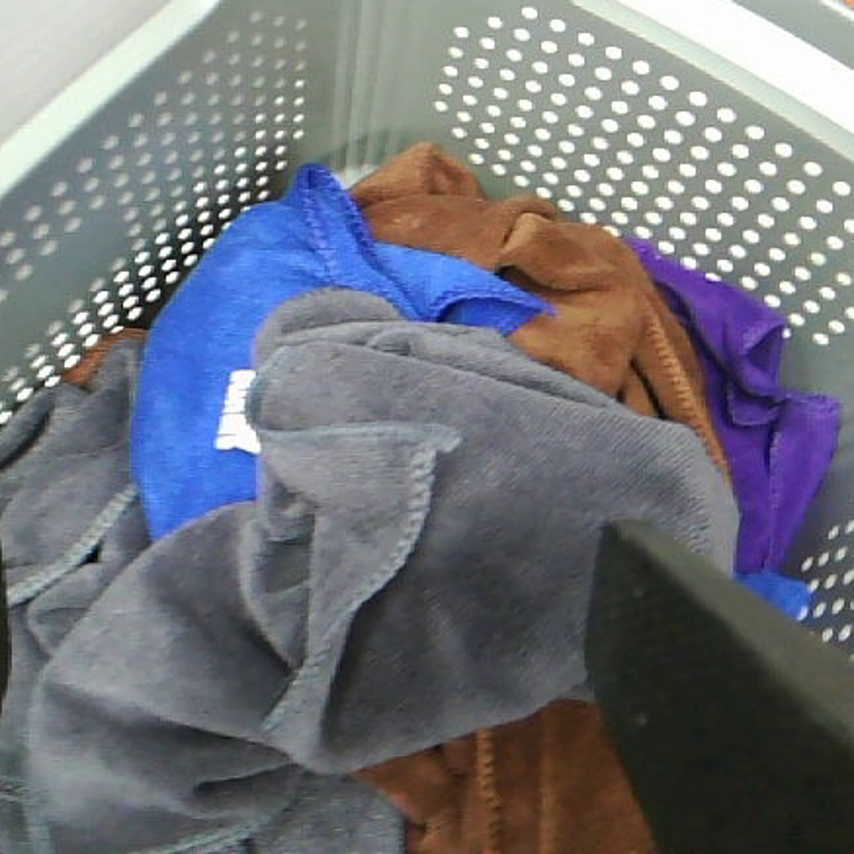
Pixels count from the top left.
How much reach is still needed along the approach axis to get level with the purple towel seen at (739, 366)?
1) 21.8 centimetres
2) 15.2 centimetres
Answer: 1)
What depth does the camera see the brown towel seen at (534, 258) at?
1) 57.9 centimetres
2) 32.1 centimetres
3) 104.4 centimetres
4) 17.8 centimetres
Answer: 2)
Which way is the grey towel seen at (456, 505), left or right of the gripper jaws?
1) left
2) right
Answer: 2)
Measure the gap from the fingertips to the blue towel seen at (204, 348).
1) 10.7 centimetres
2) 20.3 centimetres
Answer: 2)
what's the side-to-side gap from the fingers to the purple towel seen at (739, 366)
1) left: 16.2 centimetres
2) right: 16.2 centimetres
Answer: 2)
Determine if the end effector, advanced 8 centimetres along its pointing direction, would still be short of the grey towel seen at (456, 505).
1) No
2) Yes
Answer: 2)
